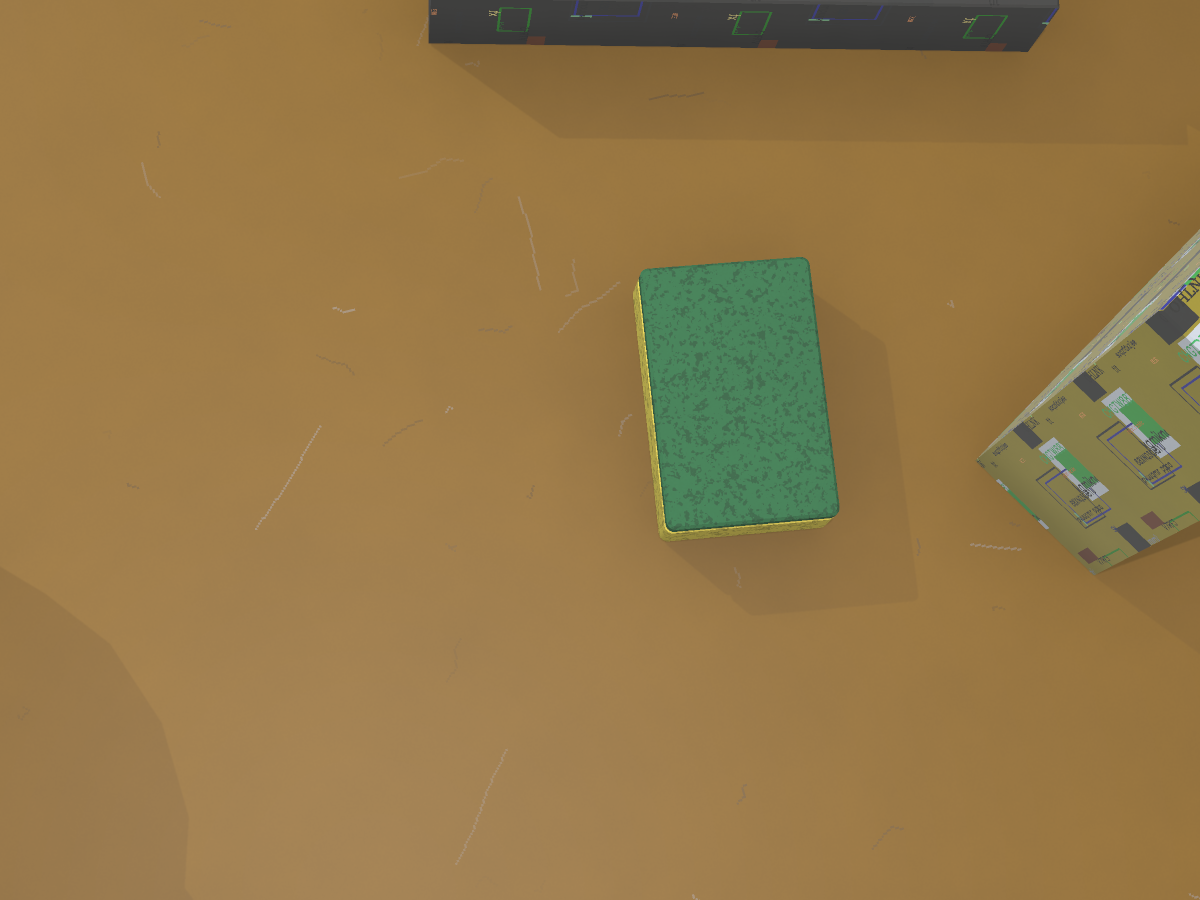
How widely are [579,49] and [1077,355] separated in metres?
0.207

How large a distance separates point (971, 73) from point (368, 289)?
23.2 cm

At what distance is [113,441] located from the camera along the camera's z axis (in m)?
0.826

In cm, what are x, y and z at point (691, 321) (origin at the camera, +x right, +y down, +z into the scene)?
(3.1, -4.3, 82.5)

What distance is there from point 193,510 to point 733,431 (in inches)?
7.26

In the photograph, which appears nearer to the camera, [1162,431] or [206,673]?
[1162,431]

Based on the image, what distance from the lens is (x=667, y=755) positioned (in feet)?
2.695

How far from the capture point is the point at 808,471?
0.818 m

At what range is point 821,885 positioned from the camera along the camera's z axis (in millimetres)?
817

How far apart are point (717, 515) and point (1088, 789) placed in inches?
6.29

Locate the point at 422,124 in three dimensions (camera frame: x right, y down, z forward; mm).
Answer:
(-63, -115, 858)

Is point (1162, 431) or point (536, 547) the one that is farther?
point (536, 547)

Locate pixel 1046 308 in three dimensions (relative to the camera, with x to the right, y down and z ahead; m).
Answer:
(0.158, -0.050, 0.865)

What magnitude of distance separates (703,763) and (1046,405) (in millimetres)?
170

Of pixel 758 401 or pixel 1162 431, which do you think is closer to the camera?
pixel 1162 431

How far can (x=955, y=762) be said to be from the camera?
0.830 metres

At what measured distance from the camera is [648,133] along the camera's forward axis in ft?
2.837

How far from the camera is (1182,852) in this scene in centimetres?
83.0

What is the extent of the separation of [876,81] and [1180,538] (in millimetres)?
195

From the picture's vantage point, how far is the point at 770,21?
0.849m

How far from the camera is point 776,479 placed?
0.817 metres
